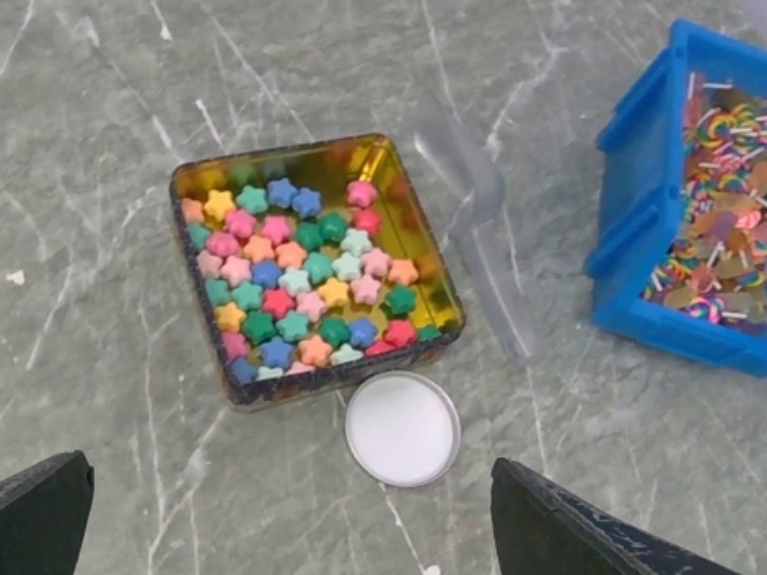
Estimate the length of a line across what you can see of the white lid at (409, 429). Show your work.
Physical size ≈ 8.6 cm
Edges: (346, 429), (460, 429)
Size in the image = 460 - 346 = 114 px
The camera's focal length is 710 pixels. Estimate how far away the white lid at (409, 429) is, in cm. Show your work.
Distance = focal length * physical size / size in the image = 710 * 8.6 / 114 = 53.6 cm
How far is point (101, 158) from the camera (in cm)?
53.7
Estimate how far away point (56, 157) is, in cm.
53.0
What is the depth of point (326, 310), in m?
0.517
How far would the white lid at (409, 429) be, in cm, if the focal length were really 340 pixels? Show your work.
Distance = focal length * physical size / size in the image = 340 * 8.6 / 114 = 25.6 cm
